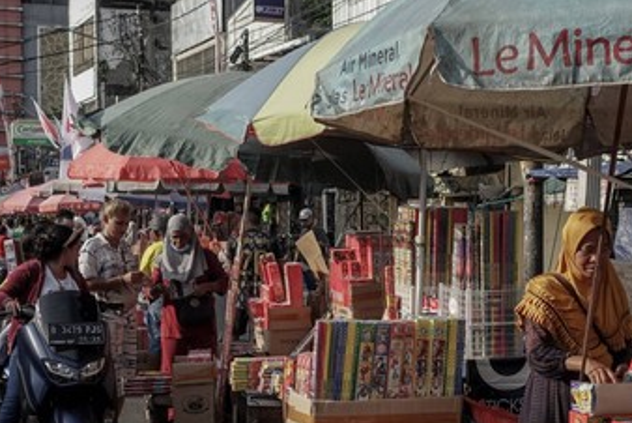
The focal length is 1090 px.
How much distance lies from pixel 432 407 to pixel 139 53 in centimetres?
4847

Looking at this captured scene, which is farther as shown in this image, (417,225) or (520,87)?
(417,225)

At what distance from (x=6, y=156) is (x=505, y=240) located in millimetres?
70191

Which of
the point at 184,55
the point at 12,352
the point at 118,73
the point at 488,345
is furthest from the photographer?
the point at 118,73

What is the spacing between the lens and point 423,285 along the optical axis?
21.4ft

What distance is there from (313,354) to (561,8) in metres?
2.48

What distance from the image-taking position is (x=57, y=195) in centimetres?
3103

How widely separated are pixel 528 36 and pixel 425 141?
2771 mm

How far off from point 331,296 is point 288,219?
23946mm

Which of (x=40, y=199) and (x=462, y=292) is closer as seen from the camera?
(x=462, y=292)

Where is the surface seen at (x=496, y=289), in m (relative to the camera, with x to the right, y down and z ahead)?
(1.04, 0.45, 6.23)

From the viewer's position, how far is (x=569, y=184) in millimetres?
16099

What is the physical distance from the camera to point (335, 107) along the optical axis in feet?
14.2

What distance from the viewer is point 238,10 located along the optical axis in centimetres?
3517

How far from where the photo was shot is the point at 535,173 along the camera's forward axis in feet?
53.2

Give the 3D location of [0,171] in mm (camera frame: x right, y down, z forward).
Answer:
(-19651, -2461, 69856)

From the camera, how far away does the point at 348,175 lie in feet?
31.2

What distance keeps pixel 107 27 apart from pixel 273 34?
28.5 meters

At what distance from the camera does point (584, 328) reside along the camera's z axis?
487cm

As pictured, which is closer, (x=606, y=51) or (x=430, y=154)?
(x=606, y=51)

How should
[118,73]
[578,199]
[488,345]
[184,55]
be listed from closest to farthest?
[488,345] < [578,199] < [184,55] < [118,73]

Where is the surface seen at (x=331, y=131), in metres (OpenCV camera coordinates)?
(0.10, -0.47, 6.45)

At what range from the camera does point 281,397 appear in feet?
22.6
